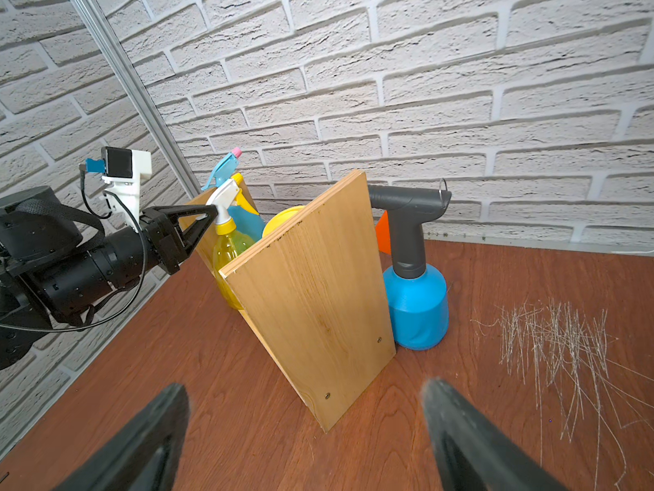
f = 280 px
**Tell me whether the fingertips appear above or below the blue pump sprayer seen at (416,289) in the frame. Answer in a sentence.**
In the frame, the fingertips are below the blue pump sprayer seen at (416,289).

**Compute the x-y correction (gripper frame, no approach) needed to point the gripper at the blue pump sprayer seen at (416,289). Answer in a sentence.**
Aligning the claw with the blue pump sprayer seen at (416,289) in gripper coordinates takes 141 mm right and 128 mm down.

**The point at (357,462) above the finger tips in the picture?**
No.

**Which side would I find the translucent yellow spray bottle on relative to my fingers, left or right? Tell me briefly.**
Looks like left.

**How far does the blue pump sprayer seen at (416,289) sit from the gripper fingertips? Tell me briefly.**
About 305 mm from the blue pump sprayer seen at (416,289).

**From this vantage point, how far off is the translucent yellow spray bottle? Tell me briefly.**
432 mm from the camera.

